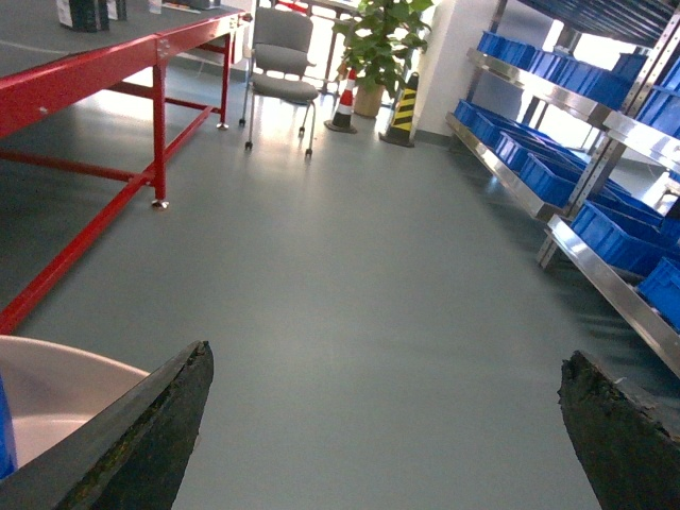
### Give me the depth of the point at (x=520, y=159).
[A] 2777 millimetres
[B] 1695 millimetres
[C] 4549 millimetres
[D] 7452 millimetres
[A]

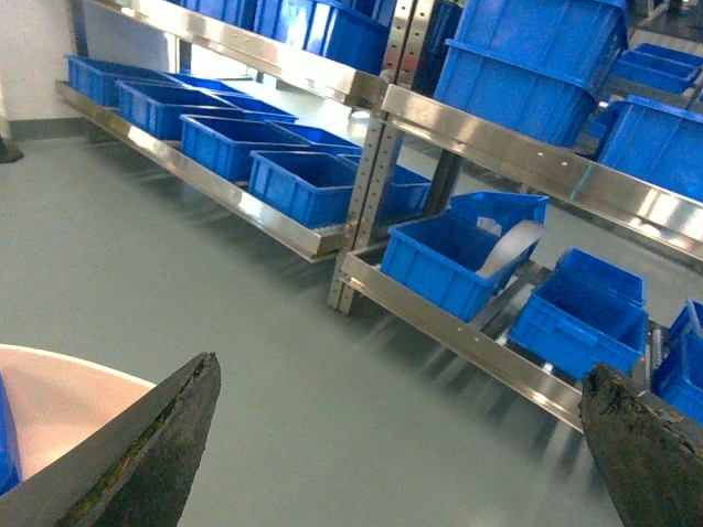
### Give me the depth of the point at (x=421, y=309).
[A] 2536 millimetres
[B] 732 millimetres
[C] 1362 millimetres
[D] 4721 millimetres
[C]

